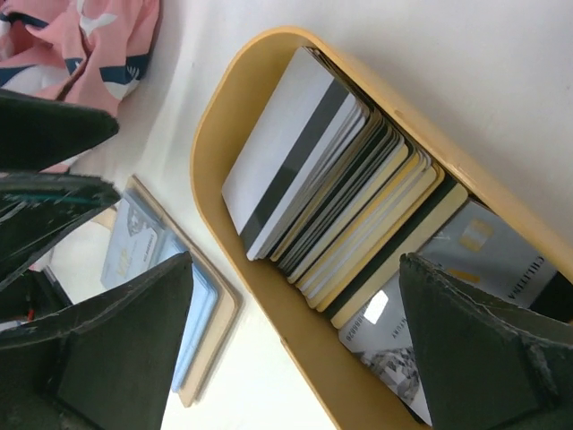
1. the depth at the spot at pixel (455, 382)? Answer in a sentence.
It's 9.5 centimeters away.
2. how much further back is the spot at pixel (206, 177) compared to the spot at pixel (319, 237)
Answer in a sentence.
My estimate is 3.4 centimeters.
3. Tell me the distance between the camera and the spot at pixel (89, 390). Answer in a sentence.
It's about 7.7 centimeters away.
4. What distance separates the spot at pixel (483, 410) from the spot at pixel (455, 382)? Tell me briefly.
Roughly 1.5 centimeters in a straight line.
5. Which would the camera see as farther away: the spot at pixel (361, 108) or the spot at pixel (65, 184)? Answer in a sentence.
The spot at pixel (65, 184) is more distant.
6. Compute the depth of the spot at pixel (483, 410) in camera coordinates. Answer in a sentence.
The depth is 8.0 centimeters.
